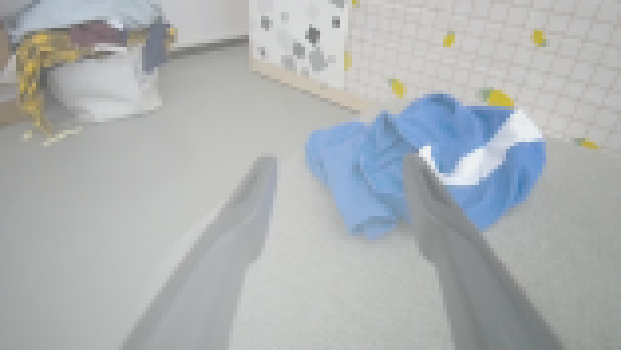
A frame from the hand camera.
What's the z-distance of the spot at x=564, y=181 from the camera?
approximately 349 millimeters
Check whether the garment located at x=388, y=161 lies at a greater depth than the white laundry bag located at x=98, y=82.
no
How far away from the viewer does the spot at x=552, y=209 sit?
approximately 309 millimeters
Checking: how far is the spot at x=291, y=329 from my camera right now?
approximately 230 millimeters
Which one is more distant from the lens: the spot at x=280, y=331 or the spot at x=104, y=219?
the spot at x=104, y=219
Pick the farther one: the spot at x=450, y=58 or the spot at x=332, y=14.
the spot at x=332, y=14
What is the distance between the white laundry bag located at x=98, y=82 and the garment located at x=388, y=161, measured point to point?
approximately 1096 millimeters
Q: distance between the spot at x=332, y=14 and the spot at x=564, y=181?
approximately 998 millimeters
